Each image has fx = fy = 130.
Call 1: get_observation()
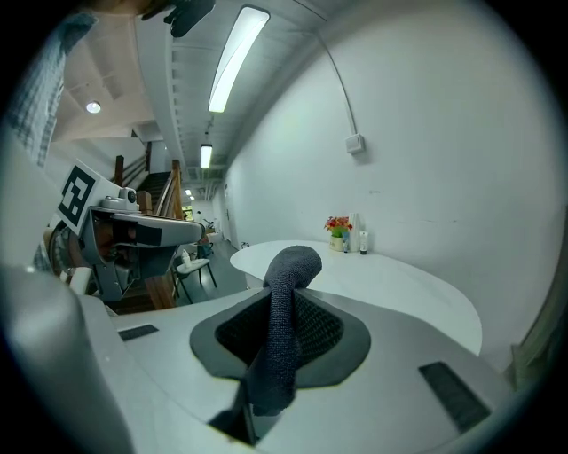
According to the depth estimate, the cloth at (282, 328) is 0.091 m from the camera.
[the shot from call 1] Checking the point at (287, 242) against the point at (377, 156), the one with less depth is the point at (377, 156).
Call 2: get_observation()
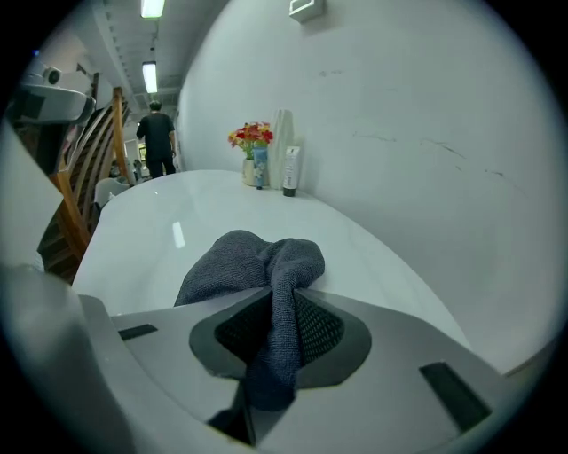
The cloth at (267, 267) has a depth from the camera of 0.120 m.
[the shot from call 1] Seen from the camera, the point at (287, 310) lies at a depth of 0.096 m.
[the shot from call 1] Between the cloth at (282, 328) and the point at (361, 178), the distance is 0.764 m.
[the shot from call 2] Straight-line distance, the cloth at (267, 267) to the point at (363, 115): 0.319 m.
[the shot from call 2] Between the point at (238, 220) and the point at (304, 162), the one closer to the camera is the point at (238, 220).
